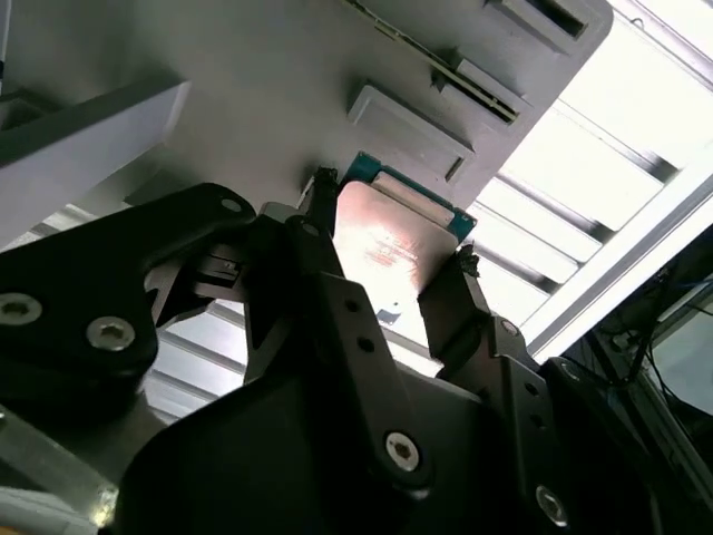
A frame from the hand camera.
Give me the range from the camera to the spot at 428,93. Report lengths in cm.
It's about 19.3 centimetres away.
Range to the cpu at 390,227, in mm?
That's 141 millimetres.
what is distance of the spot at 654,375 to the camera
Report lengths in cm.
Approximately 114.9 centimetres.
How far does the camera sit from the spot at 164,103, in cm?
It's 18.7 centimetres away.
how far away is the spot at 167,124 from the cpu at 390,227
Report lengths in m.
About 0.127 metres.
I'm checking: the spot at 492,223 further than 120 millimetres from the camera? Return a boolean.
true
